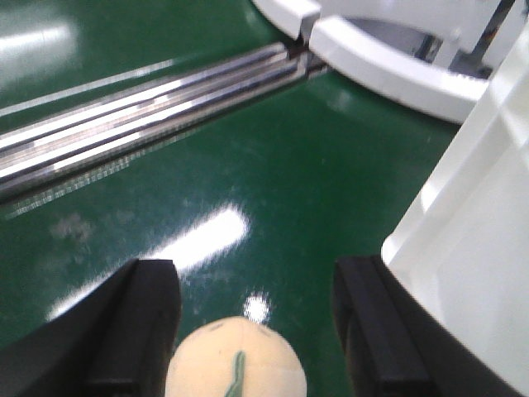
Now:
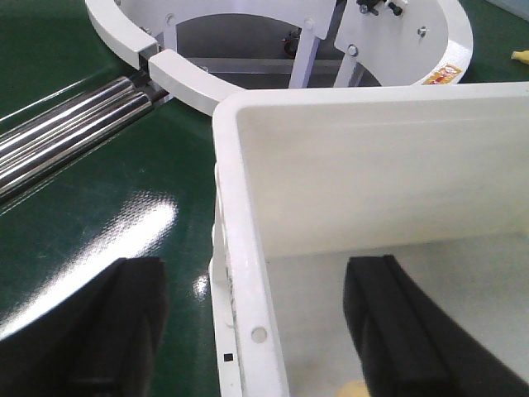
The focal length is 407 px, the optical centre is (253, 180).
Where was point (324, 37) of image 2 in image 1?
[470, 50]
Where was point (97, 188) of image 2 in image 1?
[246, 148]
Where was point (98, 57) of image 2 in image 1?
[252, 23]
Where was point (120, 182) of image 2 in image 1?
[271, 146]
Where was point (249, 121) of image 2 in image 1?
out of view
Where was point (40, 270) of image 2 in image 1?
[182, 222]
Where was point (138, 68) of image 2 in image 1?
[295, 36]
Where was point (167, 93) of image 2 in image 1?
[324, 65]
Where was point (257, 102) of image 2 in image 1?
out of view
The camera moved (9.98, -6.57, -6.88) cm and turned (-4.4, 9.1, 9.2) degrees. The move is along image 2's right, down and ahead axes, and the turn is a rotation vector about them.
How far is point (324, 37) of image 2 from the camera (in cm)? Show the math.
Match in image 1: (470, 50)
Lens distortion: small
Corrected for the turn = (470, 50) rotated by (4.4, -9.1, -9.2) degrees = (374, -3)
Shift in x = 374 − 324 = 50 px
Pixels from centre = 374 − 253 = 121 px
Depth = (focal length × move right − pixels from centre × move ahead) ÷ shift = (407 × 9.98 − 121 × (-6.88)) ÷ 50 = (4061.86 − (-832.48)) ÷ 50 = 4894.34 ÷ 50 = 97.9 cm
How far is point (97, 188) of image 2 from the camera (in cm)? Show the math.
Match in image 1: (246, 148)
Lens distortion: small
Corrected for the turn = (246, 148) rotated by (4.4, -9.1, -9.2) degrees = (173, 122)
Shift in x = 173 − 97 = 76 px
Pixels from centre = 173 − 253 = -80 px
Depth = (focal length × move right − pixels from centre × move ahead) ÷ shift = (407 × 9.98 − (-80) × (-6.88)) ÷ 76 = (4061.86 − 550.4) ÷ 76 = 3511.46 ÷ 76 = 46.2 cm
